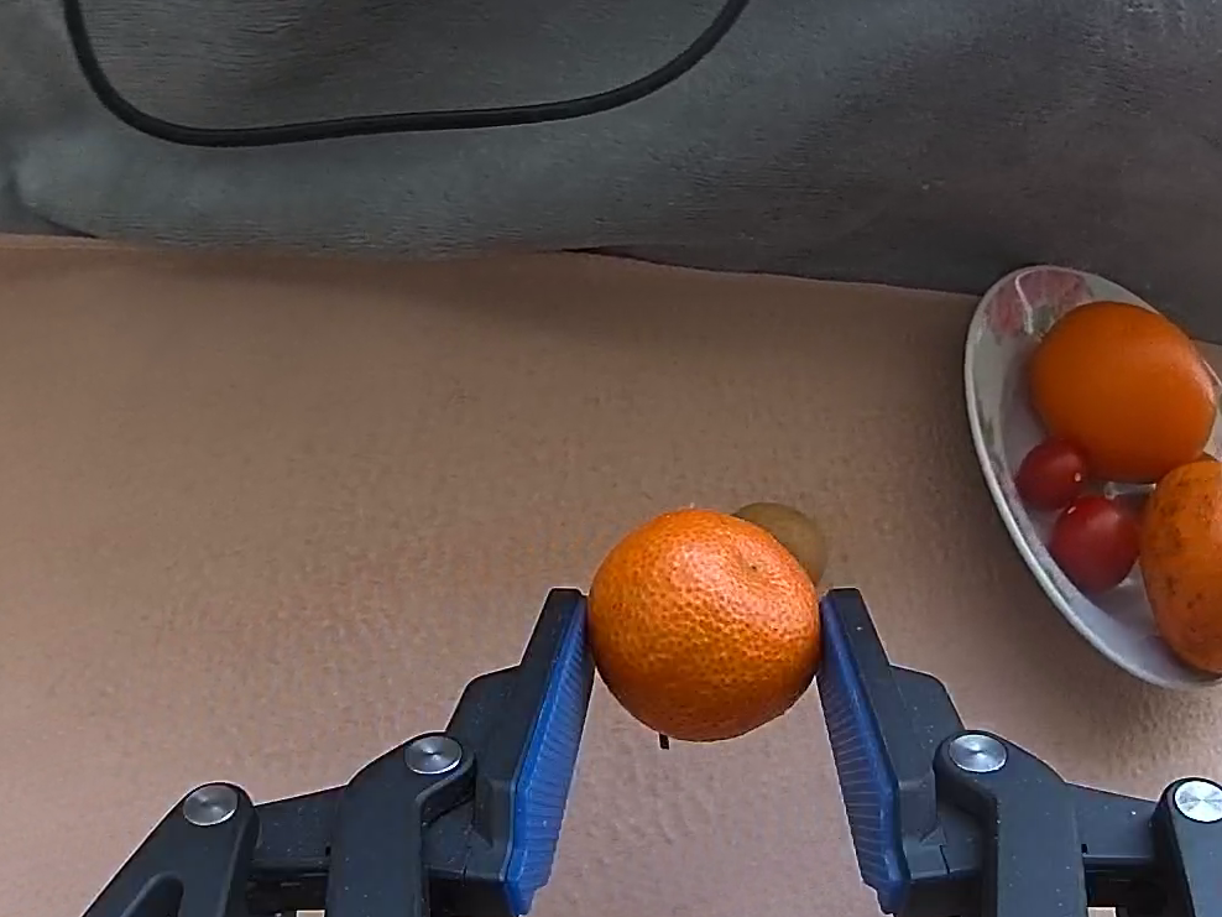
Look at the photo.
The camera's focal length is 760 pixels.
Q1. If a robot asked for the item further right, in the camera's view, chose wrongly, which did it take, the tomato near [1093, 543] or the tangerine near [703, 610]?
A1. The tangerine

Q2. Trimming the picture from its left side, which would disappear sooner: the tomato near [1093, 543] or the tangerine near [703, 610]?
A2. The tangerine

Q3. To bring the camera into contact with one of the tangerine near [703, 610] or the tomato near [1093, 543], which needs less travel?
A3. The tangerine

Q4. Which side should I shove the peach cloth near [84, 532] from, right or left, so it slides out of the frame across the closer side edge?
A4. Right

